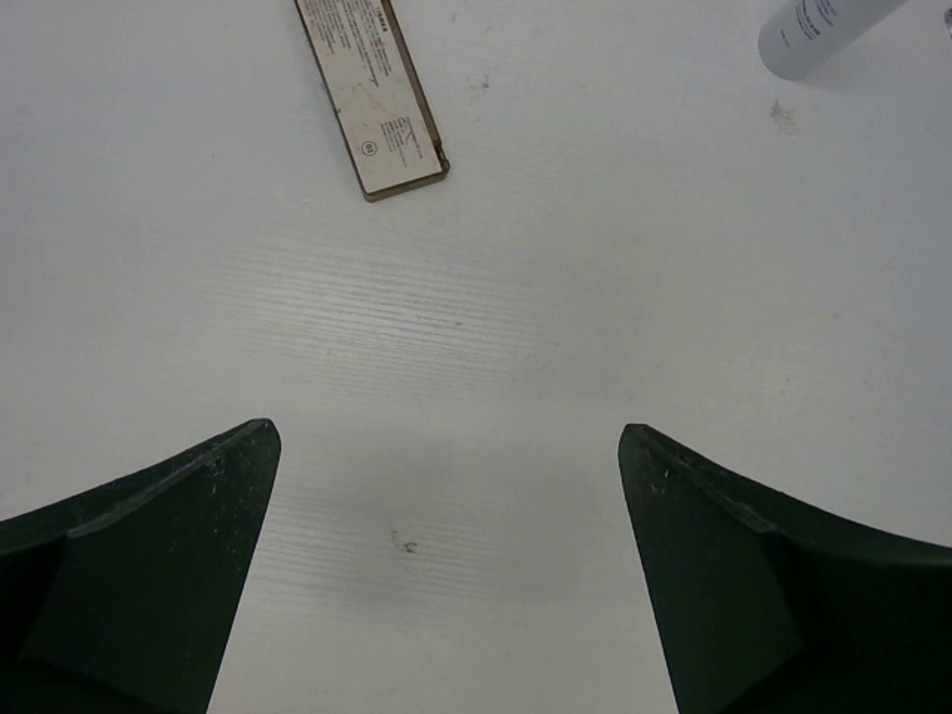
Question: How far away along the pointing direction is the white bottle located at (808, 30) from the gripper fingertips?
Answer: Estimated 28.1 centimetres.

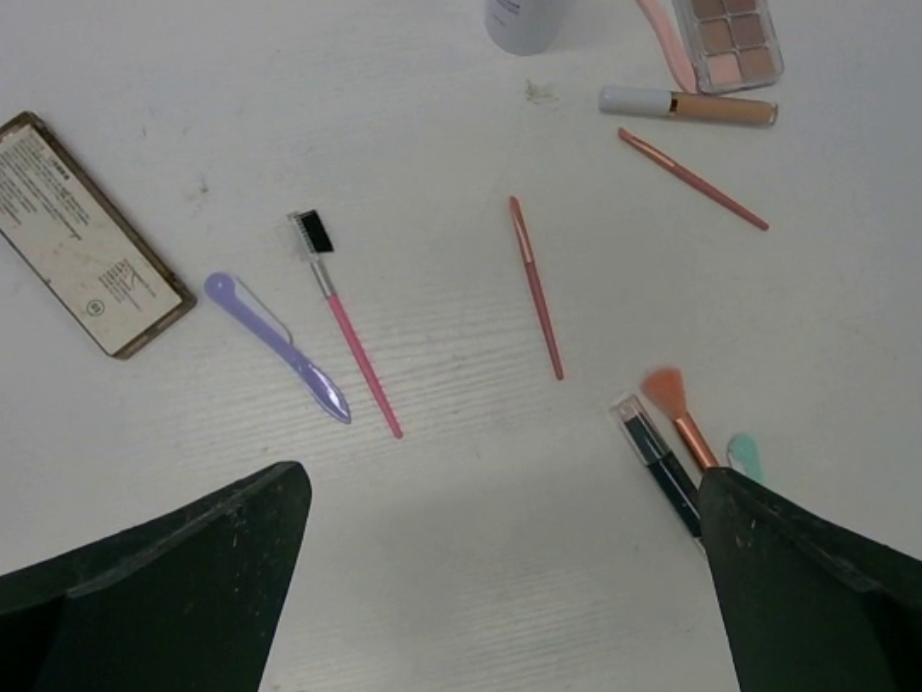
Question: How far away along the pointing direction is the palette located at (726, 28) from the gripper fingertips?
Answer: Estimated 33.9 centimetres.

